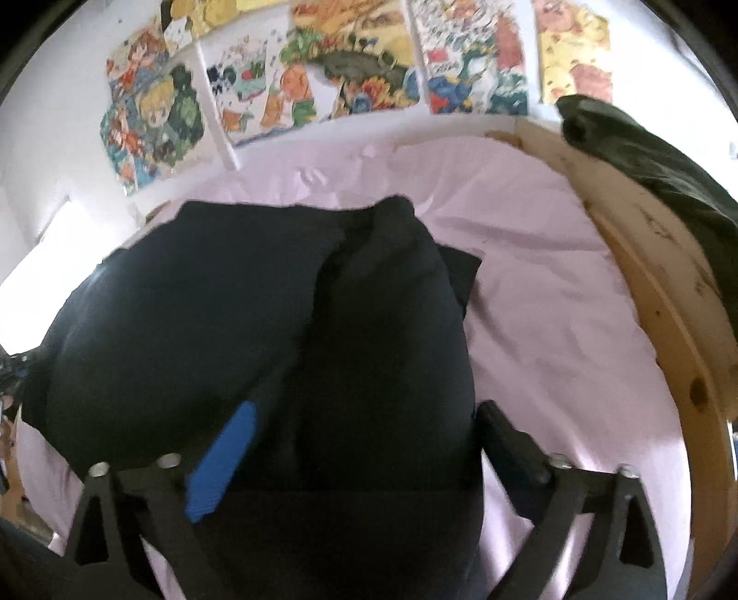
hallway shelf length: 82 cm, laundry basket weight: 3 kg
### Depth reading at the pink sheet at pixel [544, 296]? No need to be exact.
~227 millimetres

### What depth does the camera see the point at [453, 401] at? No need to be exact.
~108 millimetres

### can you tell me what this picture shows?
a gripper's black fingers reach toward a dark piece of cloth spread on a pink-sheeted bed, with colorful cartoon pictures on the wall behind.

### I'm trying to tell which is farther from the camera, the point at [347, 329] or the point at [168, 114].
the point at [168, 114]

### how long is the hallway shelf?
82 cm

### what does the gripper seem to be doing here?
folding or handling a dark garment

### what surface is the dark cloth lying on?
it's on a bed with a pink sheet and a wooden frame.

